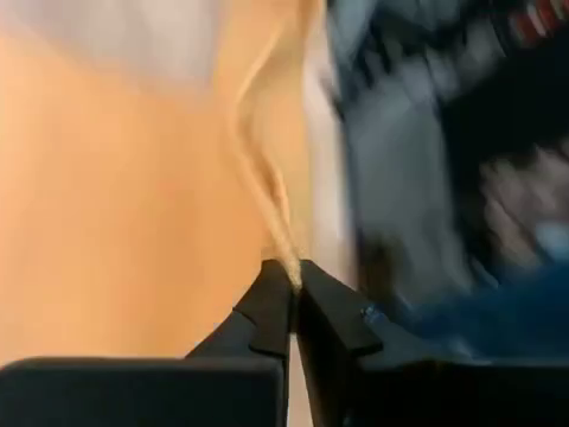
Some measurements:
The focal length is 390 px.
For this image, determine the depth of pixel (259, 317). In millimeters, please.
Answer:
around 70 millimetres
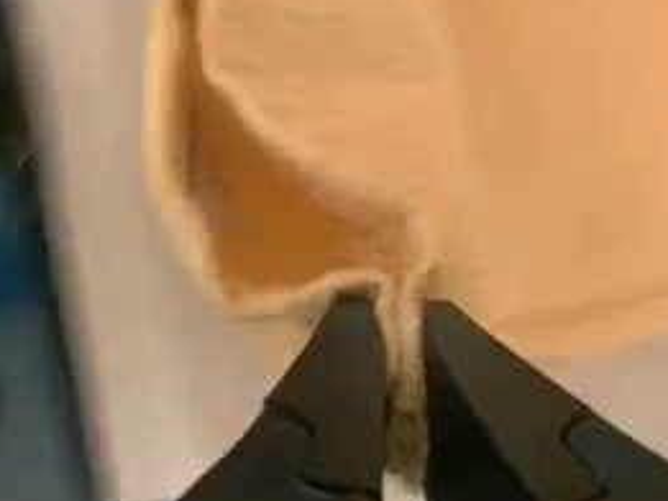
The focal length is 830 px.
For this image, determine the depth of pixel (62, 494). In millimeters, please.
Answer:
around 351 millimetres
